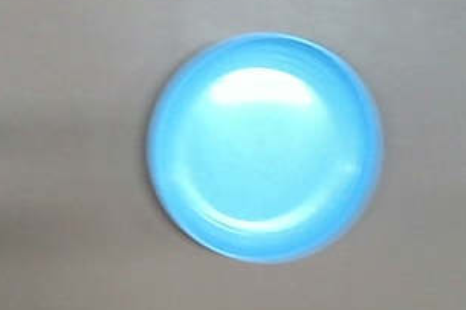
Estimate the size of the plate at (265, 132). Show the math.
True size ≈ 20.3 cm
Edge pixels: (147, 148), (381, 148)
Size in the image = 381 − 147 = 234 px
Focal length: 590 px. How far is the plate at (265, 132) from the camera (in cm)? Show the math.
Distance from the camera = focal length × true size ÷ size in the image = 590 × 20.3 ÷ 234 = 51.2 cm
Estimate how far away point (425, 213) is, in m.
0.541
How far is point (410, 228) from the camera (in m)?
0.542
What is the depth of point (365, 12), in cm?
51.6
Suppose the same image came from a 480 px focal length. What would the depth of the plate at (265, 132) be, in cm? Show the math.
Distance from the camera = focal length × true size ÷ size in the image = 480 × 20.3 ÷ 234 = 41.6 cm
